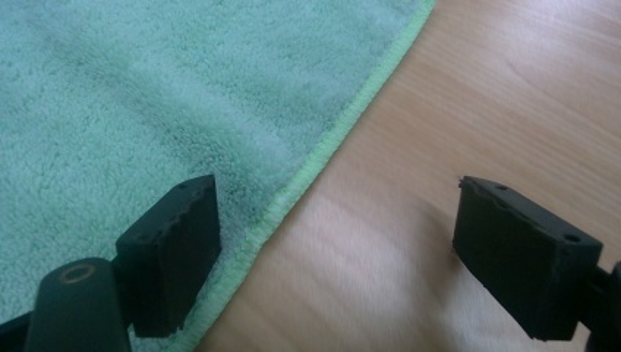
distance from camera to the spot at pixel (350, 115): 113 mm
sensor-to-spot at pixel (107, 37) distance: 123 mm
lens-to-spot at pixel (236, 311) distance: 94 mm
